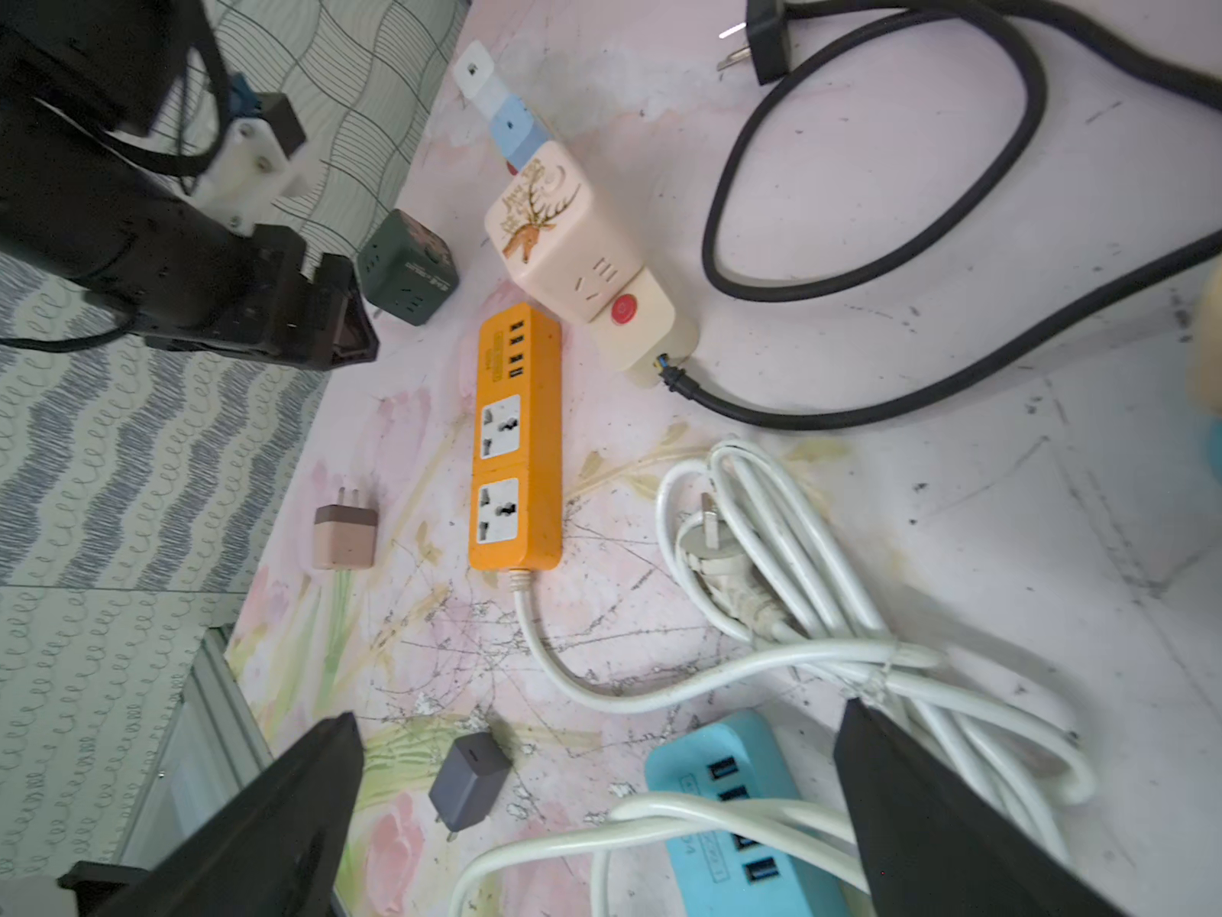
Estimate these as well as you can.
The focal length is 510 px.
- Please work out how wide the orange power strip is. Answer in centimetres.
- about 5.6 cm
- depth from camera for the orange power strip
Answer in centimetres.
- about 29.4 cm
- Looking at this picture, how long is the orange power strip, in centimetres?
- about 15.7 cm
